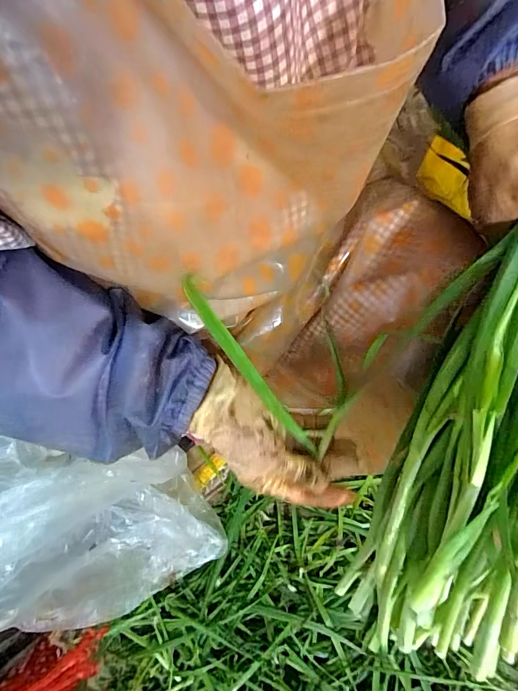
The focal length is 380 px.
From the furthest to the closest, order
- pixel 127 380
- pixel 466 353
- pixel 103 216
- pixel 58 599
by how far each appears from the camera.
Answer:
pixel 58 599, pixel 127 380, pixel 466 353, pixel 103 216

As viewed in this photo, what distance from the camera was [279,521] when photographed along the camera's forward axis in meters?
0.586

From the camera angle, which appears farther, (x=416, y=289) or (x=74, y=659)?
(x=74, y=659)

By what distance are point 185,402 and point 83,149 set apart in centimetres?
17.0

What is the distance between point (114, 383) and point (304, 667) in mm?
504

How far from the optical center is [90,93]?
145 mm

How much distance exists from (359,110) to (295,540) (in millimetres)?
566

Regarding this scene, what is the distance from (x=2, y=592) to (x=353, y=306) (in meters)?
0.393

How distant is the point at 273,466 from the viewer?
0.285 metres

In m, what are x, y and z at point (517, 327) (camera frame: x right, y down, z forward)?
(0.141, -0.008, 0.214)

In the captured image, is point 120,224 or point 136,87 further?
point 120,224

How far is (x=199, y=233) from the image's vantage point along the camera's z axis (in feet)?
0.648

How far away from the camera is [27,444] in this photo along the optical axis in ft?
0.993

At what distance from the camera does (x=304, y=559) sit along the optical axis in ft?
1.823

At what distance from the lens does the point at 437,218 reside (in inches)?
12.28

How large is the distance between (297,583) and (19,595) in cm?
37.3

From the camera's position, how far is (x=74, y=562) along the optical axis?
362mm

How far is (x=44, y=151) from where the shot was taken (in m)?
0.157

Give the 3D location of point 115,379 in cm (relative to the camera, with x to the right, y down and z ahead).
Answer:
(-9.9, 2.5, 25.6)

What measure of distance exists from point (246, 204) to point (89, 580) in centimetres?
41.2

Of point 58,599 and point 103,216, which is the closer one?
point 103,216

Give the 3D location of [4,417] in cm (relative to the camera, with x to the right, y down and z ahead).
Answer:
(-17.3, 5.0, 25.0)

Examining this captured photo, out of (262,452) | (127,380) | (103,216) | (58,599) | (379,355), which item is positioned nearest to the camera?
(103,216)
